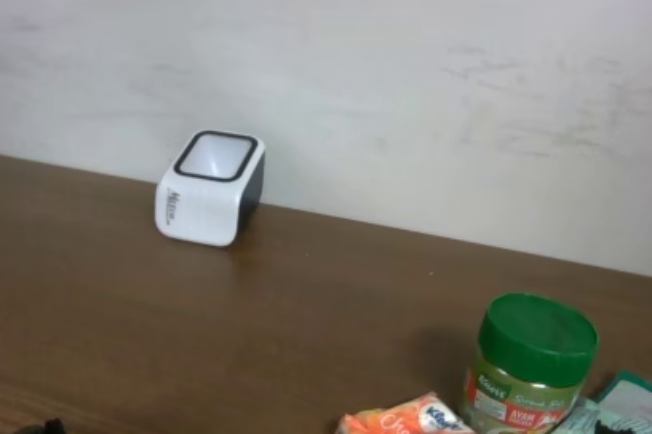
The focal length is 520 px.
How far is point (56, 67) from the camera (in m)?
0.639
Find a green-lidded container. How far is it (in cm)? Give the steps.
Position in the image: (537, 335)
Endpoints: (478, 360), (578, 394)
Span in pixels = sqrt((578 - 478)**2 + (394 - 360)**2) = 106 px
Actual span ~ 5.9 cm
Depth = focal length * actual span / span in pixels = 520 * 5.9 / 106 = 28.9 cm
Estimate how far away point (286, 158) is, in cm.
61.8
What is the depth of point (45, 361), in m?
0.363
